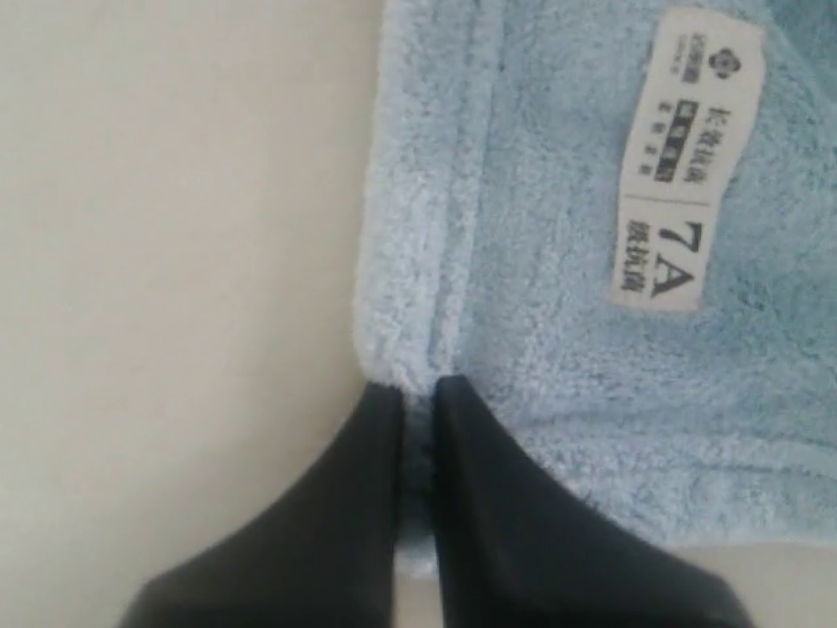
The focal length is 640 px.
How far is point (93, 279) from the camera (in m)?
0.113
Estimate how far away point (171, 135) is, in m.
0.113
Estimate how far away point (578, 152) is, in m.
0.125
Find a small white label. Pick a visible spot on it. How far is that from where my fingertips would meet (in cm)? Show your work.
Where the fingertips would meet: at (425, 456), depth ≈ 12.0 cm
Small white label: at (683, 157), depth ≈ 12.7 cm
Forward = object depth - fingertip depth = 12.7 - 12.0 = 0.7 cm
Right of the fingertips ≈ 5.0 cm
Down from the fingertips ≈ -5.7 cm
Straight-line distance = √(forward² + right² + down²) = √(0.7² + 5.0² + (-5.7)²) = 7.6 cm
